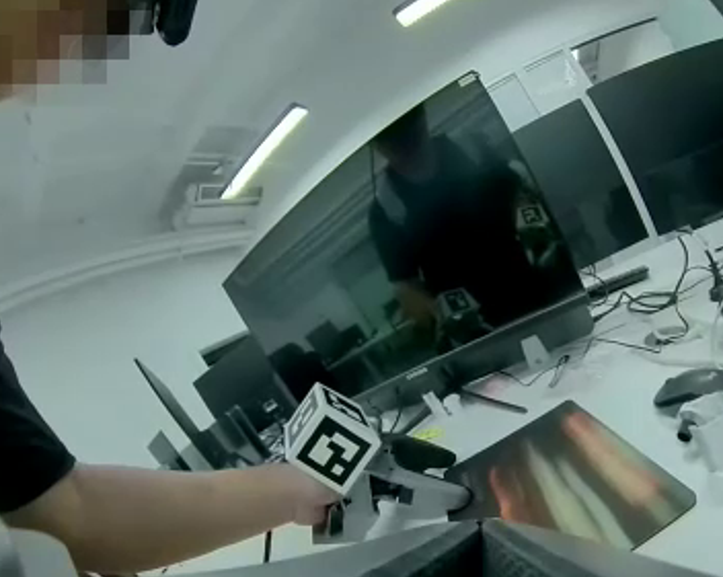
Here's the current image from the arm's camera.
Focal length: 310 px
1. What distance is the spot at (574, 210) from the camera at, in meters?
The camera is 0.610 meters from the spot at (574, 210).
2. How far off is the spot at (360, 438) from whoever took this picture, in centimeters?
Approximately 26.6 centimeters.
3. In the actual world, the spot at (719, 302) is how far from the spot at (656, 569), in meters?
Around 0.450 meters, point to point.
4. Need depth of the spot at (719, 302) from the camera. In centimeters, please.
I'd say 23.2 centimeters.
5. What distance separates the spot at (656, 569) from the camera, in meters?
Maybe 0.029 meters.
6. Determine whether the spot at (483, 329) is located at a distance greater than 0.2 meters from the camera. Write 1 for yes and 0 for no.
1
